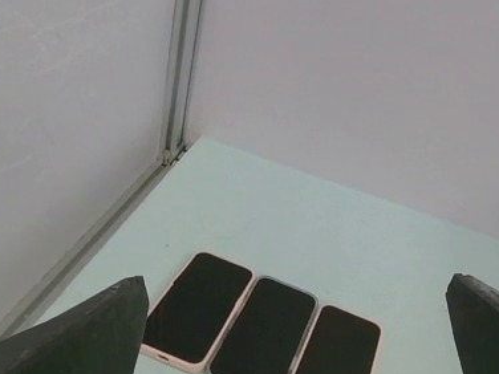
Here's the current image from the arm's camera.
Robot, how far are your fingertips from the pink-cased phone at pixel (155, 353) in mm? -> 367mm
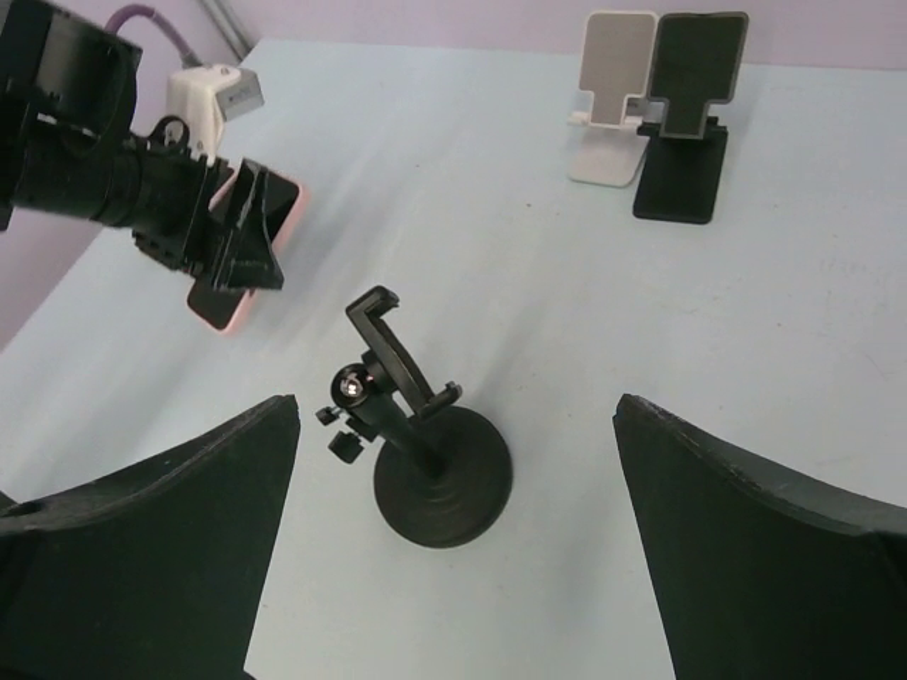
Robot, how far are your fingertips from the black phone stand at pixel (442, 468) in mm? -> 292mm
